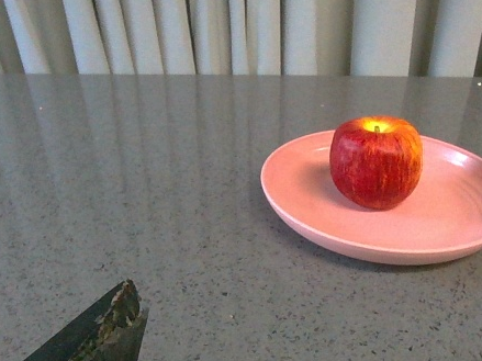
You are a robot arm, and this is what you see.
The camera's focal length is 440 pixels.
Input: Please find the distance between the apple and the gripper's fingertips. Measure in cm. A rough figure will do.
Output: 22 cm.
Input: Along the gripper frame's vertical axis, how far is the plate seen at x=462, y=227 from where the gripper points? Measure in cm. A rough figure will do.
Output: Down: 12 cm.
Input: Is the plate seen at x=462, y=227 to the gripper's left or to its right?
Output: Right.
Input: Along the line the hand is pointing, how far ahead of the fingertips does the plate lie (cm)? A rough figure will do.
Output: 19 cm.
